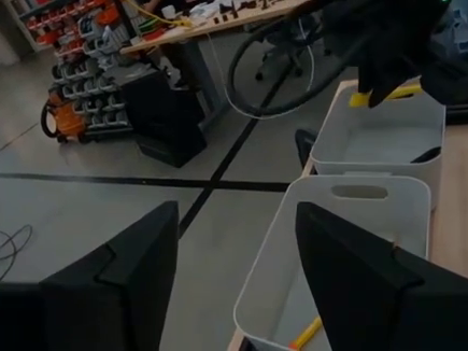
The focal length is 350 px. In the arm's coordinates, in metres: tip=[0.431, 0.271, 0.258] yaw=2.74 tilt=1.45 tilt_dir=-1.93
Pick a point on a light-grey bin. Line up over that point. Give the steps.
Light-grey bin: at (277, 312)
Going straight down, the gripper lands: below the image
Gap right in the image ~ -0.036 m
Gap up in the image ~ 0.153 m
Image right, in the arm's axes = (cos(yaw), sin(yaw)) = (cos(2.74), sin(2.74)) = (-0.920, 0.391)
Image up, in the arm's axes = (-sin(yaw), cos(yaw)) = (-0.391, -0.920)
Move = gap right * image right + gap up * image up = -0.036 * (-0.920, 0.391) + 0.153 * (-0.391, -0.920) = (-0.027, -0.155) m
Target = tip + move = (0.431, 0.271) + (-0.027, -0.155) = (0.404, 0.116) m
Distance to move = sqrt((-0.027)**2 + (-0.155)**2) = 0.157 m
Already lined up (within 0.02 m)? 0.157 >= 0.02, so no
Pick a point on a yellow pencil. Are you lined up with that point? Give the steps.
Yellow pencil: at (312, 330)
Going straight down, the gripper lands: below the image
Gap right in the image ~ -0.006 m
Gap up in the image ~ 0.128 m
Image right, in the arm's axes = (cos(yaw), sin(yaw)) = (cos(2.74), sin(2.74)) = (-0.920, 0.391)
Image up, in the arm's axes = (-sin(yaw), cos(yaw)) = (-0.391, -0.920)
Move = gap right * image right + gap up * image up = -0.006 * (-0.920, 0.391) + 0.128 * (-0.391, -0.920) = (-0.045, -0.120) m
Target = tip + move = (0.431, 0.271) + (-0.045, -0.120) = (0.386, 0.151) m
Distance to move = sqrt((-0.045)**2 + (-0.120)**2) = 0.128 m
Lined up (within 0.02 m)? 0.128 >= 0.02, so no
